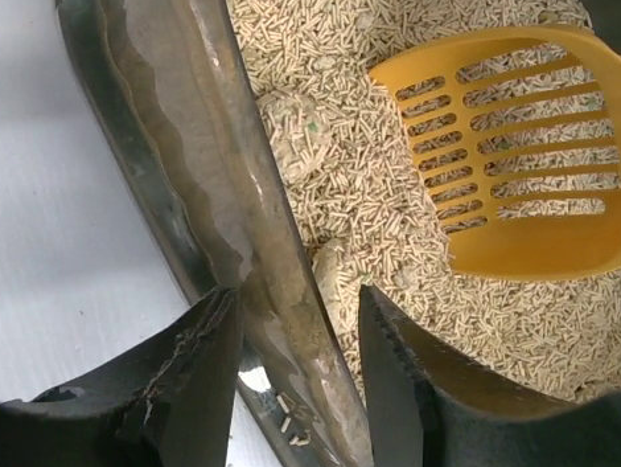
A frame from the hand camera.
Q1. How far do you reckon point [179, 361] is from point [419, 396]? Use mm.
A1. About 41mm.

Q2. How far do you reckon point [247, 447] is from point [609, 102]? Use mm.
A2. About 201mm.

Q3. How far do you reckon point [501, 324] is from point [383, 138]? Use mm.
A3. About 109mm.

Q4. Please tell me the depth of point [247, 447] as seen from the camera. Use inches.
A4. About 9.3in.

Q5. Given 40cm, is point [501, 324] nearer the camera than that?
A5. Yes.

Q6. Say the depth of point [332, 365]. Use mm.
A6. About 148mm.

